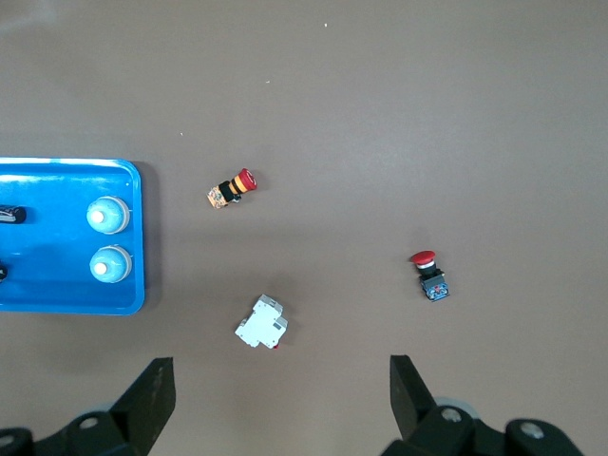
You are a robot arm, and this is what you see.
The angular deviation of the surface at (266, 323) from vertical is 88 degrees.
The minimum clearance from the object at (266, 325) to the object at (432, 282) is 22.8 cm.
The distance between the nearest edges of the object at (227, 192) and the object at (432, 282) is 27.8 cm.
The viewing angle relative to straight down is 7 degrees.
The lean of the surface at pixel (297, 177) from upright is 90 degrees.
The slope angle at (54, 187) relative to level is 1 degree.
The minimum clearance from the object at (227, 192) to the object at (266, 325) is 16.0 cm.
